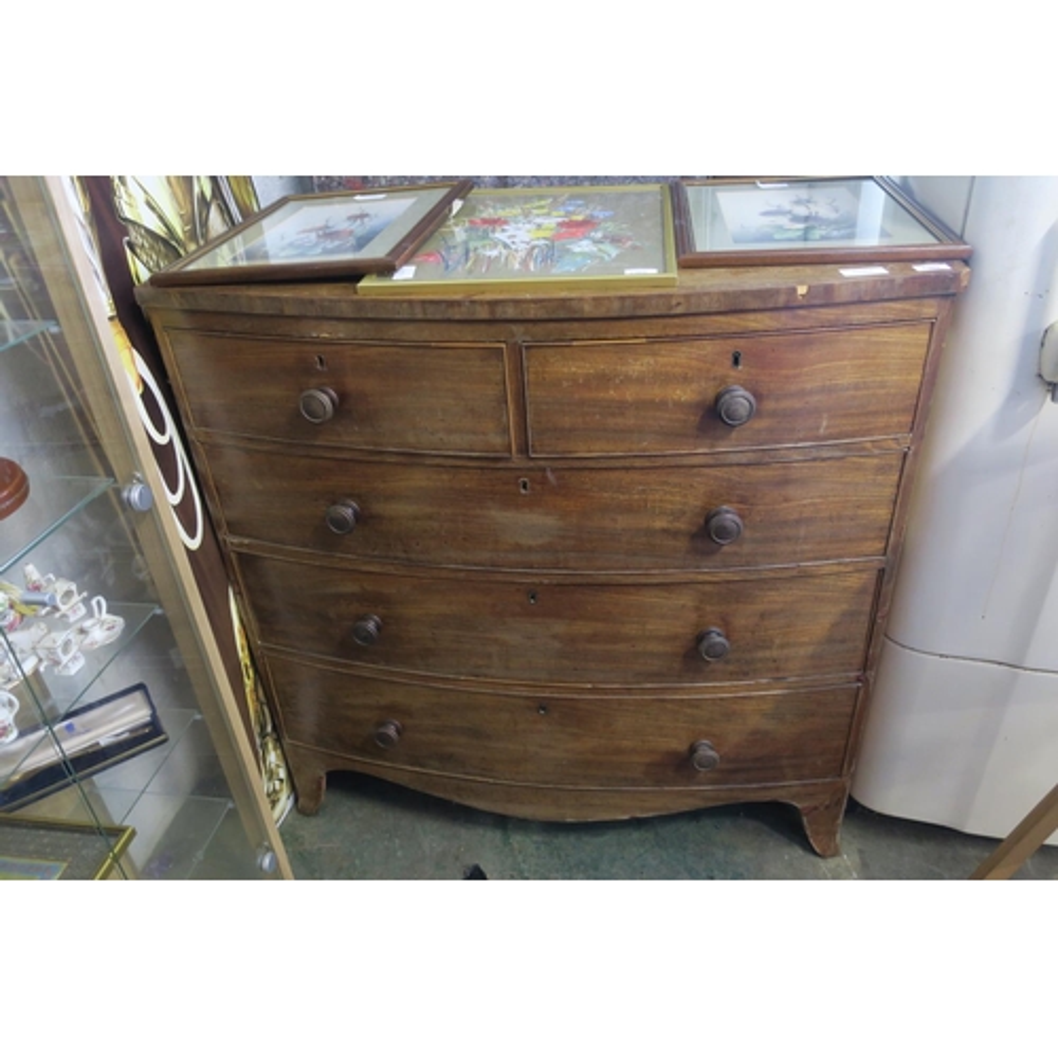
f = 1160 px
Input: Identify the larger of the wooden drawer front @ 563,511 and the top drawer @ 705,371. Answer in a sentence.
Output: Between the wooden drawer front @ 563,511 and the top drawer @ 705,371, the one that would be longer end to end is the wooden drawer front.
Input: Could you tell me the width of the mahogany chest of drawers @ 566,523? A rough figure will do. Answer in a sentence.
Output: Edge to edge, the mahogany chest of drawers @ 566,523 spans 1.0 m.
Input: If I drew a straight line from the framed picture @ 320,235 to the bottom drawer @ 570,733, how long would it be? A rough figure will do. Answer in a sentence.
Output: Between the framed picture @ 320,235 and the bottom drawer @ 570,733, the distance is 0.8 m.
